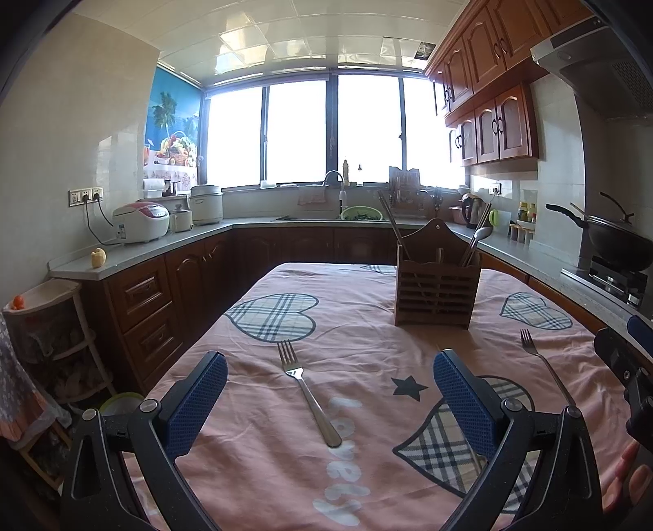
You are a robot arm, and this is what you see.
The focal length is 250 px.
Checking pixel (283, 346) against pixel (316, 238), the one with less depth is pixel (283, 346).
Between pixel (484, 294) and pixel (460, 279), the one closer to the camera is pixel (460, 279).
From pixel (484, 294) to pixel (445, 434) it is 48cm.
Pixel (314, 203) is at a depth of 218cm.
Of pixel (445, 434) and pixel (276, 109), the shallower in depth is pixel (445, 434).
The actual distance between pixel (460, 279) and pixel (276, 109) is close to 243cm.
